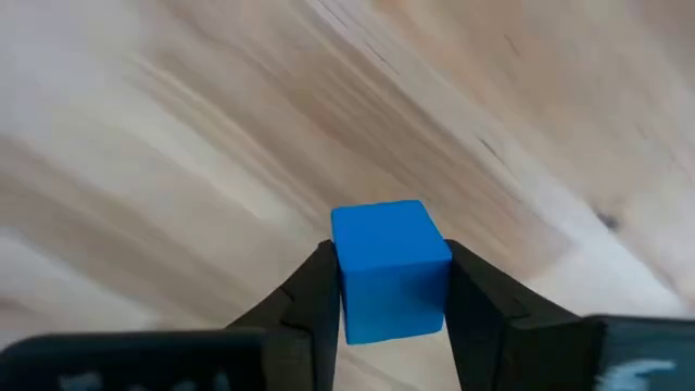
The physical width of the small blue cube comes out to one inch.
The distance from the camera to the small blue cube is three inches.
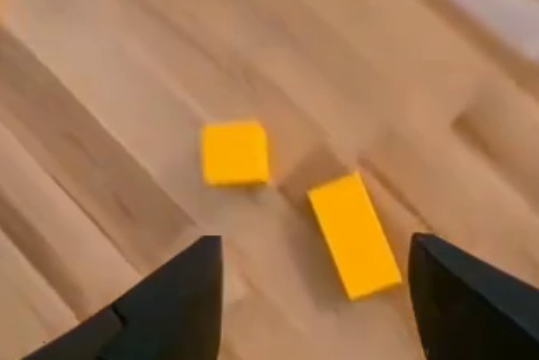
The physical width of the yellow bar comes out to one inch.
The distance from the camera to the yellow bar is eleven inches.
